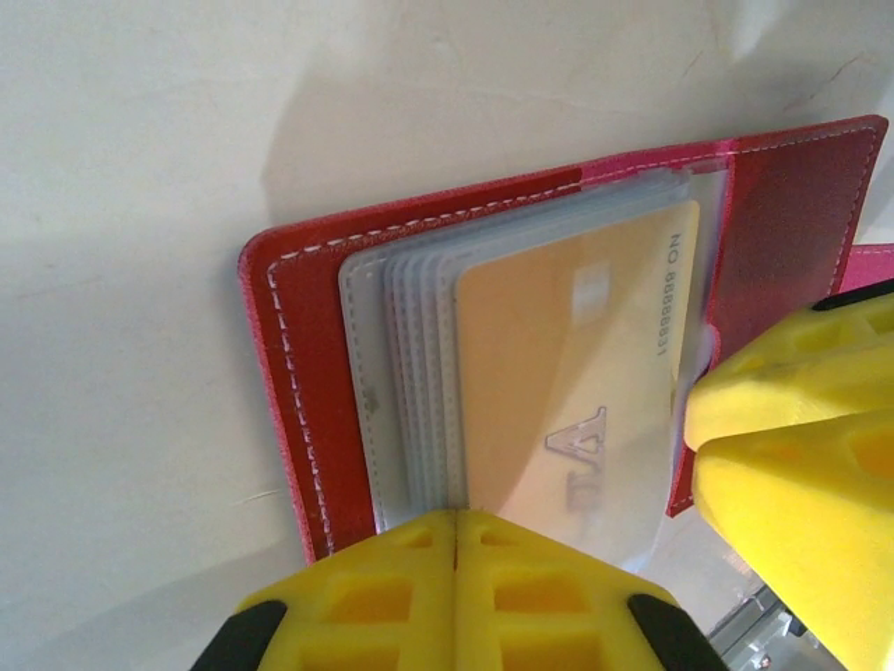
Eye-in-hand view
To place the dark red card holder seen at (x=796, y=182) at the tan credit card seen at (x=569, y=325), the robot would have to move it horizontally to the left in the image.
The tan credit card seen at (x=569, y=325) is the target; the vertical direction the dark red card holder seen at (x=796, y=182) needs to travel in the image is down.
